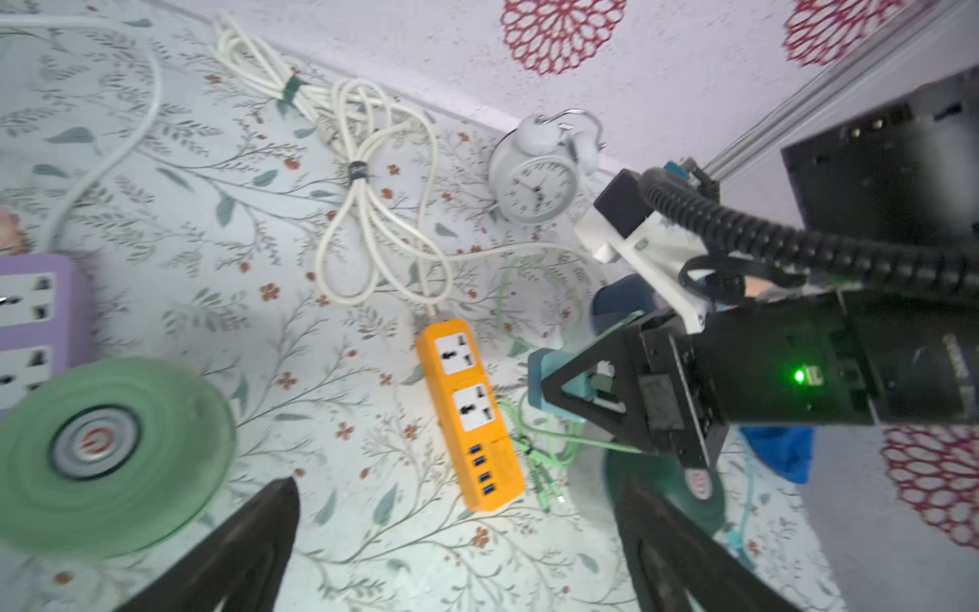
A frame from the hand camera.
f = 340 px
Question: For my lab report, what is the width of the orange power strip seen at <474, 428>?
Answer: roughly 5.3 cm

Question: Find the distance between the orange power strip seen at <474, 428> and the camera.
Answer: roughly 30.4 cm

